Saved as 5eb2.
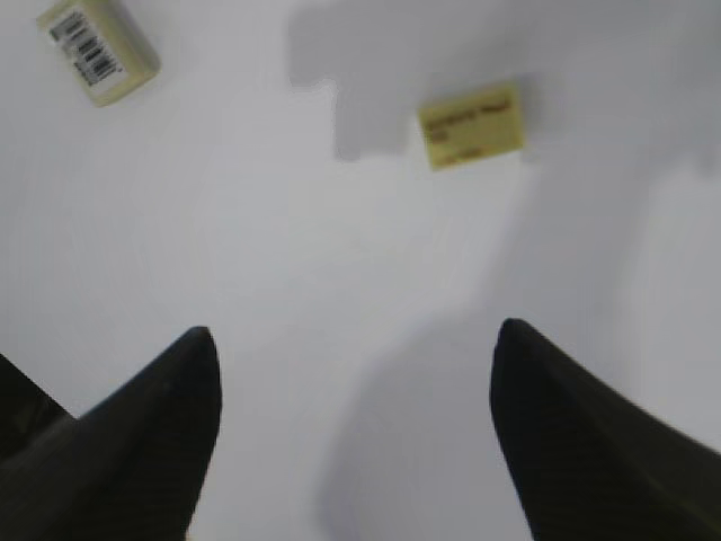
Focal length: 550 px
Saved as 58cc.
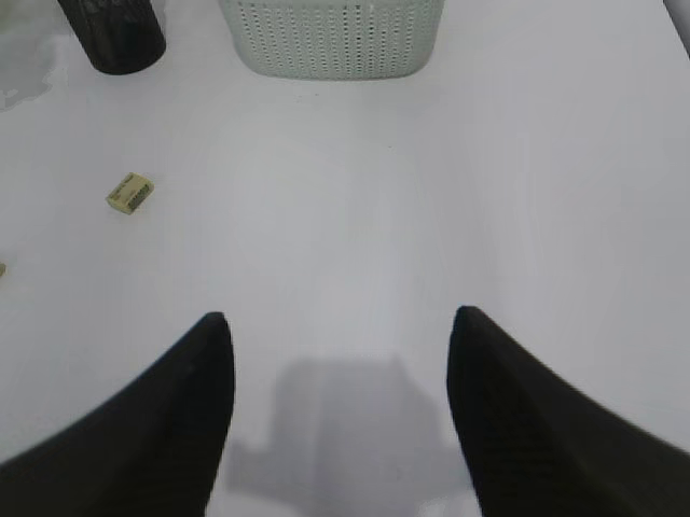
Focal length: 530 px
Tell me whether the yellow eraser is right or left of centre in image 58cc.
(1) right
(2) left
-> (2)
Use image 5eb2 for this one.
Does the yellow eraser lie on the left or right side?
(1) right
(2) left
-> (1)
